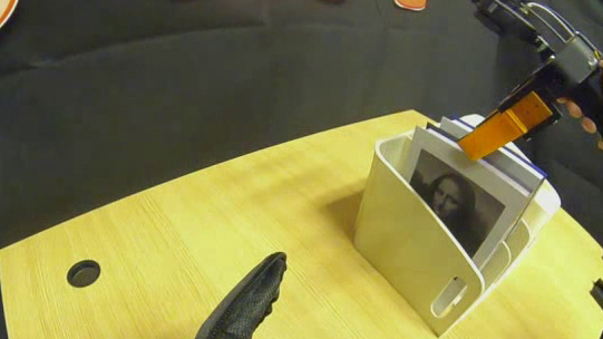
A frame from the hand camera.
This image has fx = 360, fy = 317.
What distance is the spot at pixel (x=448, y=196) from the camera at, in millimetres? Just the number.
466

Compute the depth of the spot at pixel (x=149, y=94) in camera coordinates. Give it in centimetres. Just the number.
53.6

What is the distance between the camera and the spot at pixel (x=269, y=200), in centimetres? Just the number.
67.9

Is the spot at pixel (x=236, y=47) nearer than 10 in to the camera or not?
No.

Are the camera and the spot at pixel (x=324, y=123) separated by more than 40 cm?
Yes.

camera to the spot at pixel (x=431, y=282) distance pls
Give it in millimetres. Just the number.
480

